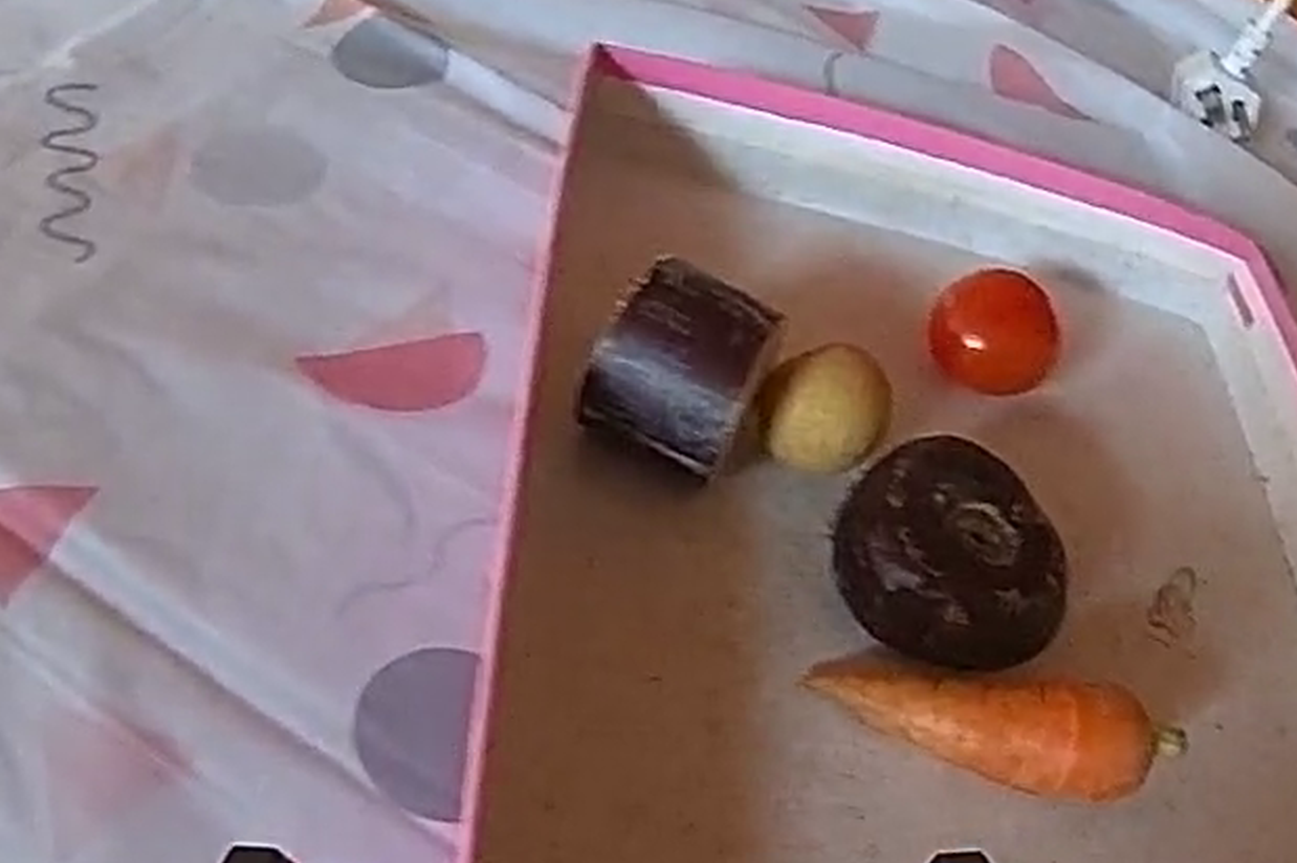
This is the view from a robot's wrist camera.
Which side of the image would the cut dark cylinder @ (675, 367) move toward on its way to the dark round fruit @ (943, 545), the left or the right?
right

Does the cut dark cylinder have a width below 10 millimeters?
no

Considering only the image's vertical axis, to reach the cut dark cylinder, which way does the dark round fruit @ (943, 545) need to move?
up

